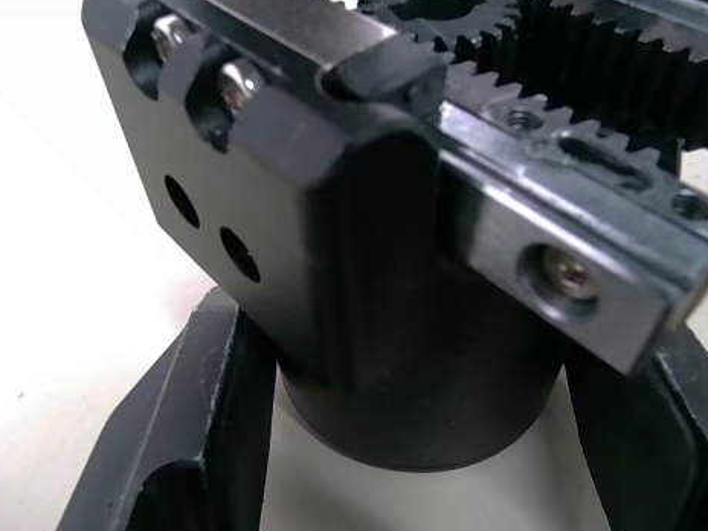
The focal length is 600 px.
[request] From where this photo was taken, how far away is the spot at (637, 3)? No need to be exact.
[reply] 6 centimeters
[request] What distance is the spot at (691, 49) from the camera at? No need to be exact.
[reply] 6 centimeters
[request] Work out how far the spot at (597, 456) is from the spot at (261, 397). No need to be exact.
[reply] 4 centimeters
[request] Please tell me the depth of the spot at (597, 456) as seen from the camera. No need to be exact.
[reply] 8 centimeters
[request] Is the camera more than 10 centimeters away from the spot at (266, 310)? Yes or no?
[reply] no
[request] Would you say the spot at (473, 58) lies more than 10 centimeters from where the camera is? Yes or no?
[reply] no
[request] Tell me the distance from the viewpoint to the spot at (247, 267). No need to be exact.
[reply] 7 centimeters
